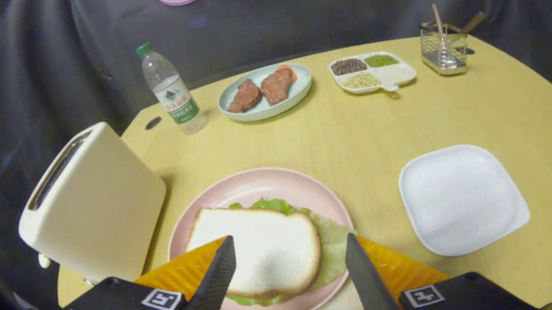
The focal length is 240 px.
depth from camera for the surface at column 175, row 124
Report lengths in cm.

Around 54.8cm.

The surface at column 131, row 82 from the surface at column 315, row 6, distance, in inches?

28.2in

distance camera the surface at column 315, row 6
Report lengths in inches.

Close to 22.7in.

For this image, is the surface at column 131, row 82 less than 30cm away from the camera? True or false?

false

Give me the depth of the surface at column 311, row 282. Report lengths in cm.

Approximately 17.7cm.

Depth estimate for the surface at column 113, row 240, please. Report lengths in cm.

Estimated at 22.2cm.

